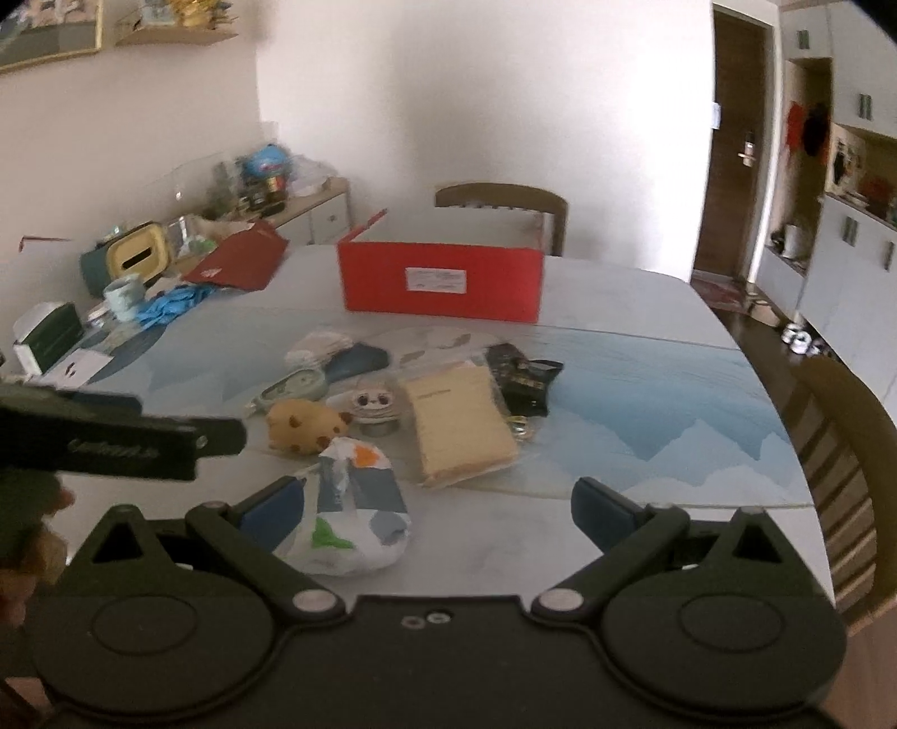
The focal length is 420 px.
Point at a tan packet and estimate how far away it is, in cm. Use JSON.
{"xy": [457, 427], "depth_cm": 34.8}
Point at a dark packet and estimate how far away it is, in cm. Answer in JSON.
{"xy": [522, 376], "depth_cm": 41.0}
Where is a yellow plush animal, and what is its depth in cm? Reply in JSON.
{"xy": [306, 429], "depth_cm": 34.7}
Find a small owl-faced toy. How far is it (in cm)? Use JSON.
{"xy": [376, 407], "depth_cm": 37.3}
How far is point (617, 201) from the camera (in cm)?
124.0
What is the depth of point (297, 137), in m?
1.309
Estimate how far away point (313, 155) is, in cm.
134.8
